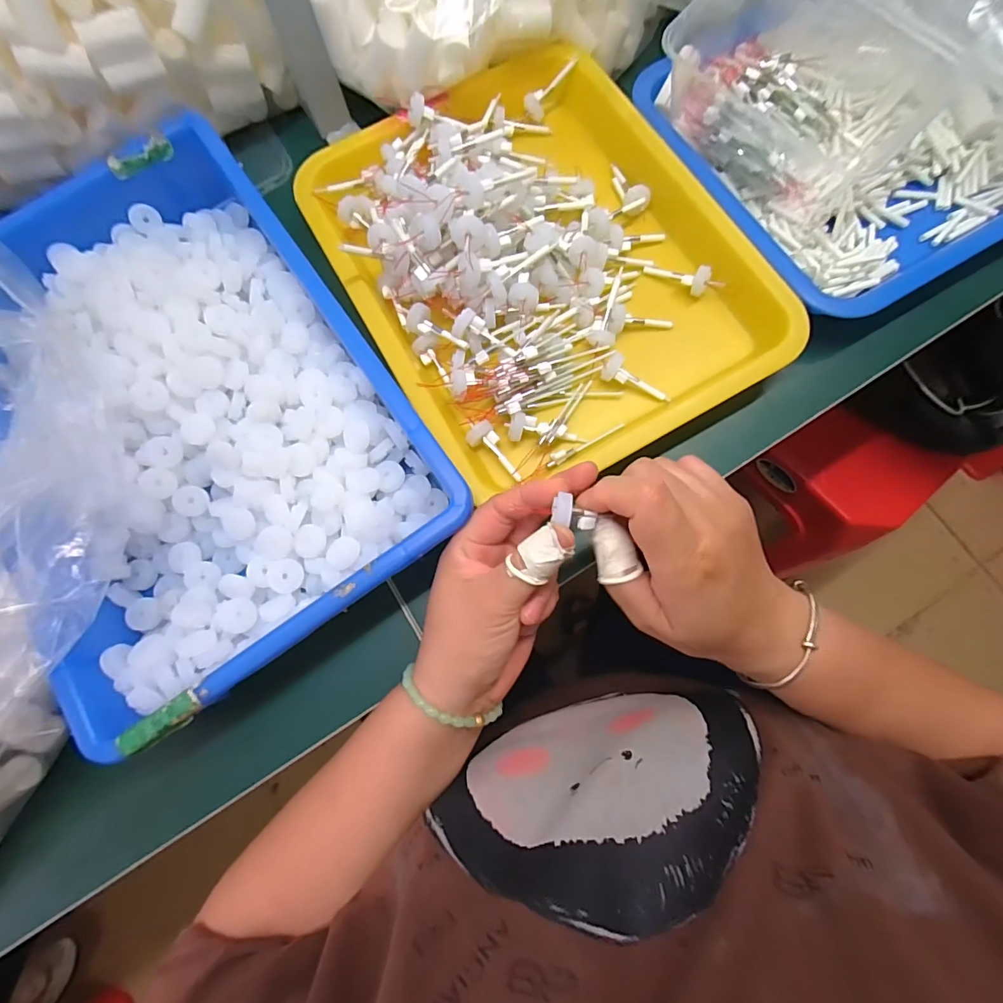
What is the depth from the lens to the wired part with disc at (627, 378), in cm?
33.6
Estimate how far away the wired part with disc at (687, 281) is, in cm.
35.4
